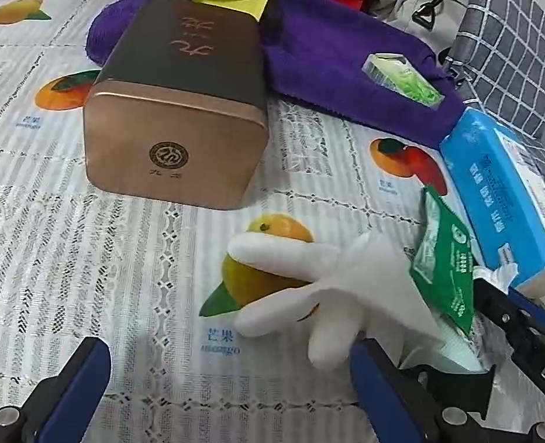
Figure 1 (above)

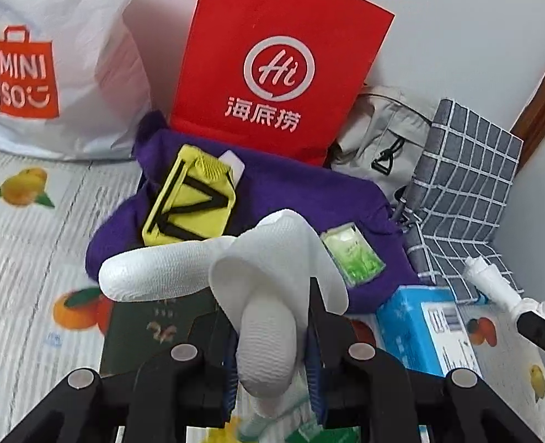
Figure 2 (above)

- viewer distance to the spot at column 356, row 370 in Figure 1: 10.6 centimetres
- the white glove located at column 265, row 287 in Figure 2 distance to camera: 9.5 centimetres
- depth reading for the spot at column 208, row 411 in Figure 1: 12.9 centimetres
